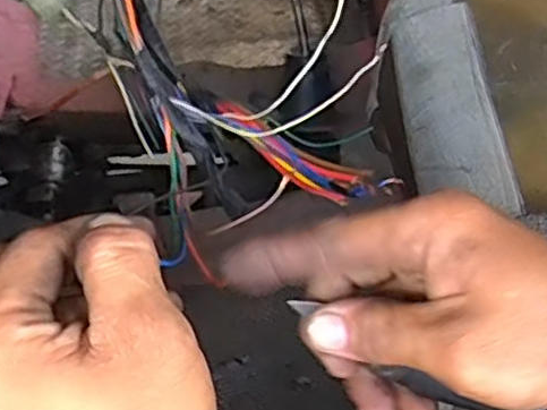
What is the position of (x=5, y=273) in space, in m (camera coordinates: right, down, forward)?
(-0.082, 0.023, 0.257)

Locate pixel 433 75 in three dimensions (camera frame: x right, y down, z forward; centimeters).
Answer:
(12.3, -10.0, 54.7)

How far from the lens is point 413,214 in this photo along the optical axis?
24.8 cm

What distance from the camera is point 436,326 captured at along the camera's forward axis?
9.25 inches

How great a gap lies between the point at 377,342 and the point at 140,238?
8.9cm

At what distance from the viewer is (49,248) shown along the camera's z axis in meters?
0.27

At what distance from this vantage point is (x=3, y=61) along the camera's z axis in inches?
50.09

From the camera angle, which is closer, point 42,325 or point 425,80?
point 42,325

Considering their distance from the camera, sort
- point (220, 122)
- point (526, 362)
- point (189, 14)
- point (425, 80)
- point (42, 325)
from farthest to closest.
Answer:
1. point (189, 14)
2. point (425, 80)
3. point (220, 122)
4. point (42, 325)
5. point (526, 362)

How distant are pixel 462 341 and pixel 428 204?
0.05 meters

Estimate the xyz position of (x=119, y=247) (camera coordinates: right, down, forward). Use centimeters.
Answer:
(-4.8, 1.5, 25.8)

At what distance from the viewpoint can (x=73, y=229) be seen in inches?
11.12

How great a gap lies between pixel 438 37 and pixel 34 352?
0.43 meters

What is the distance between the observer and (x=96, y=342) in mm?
243

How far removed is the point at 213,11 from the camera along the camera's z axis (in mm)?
1461

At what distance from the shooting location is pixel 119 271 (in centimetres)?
25.3

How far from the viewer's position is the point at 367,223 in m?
0.26

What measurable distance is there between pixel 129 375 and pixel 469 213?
121mm

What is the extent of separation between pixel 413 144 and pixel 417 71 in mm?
75

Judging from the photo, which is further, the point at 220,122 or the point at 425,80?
the point at 425,80

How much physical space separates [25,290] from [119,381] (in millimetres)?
45

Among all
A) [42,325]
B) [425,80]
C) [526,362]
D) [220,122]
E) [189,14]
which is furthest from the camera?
[189,14]

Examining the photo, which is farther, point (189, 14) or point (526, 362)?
point (189, 14)
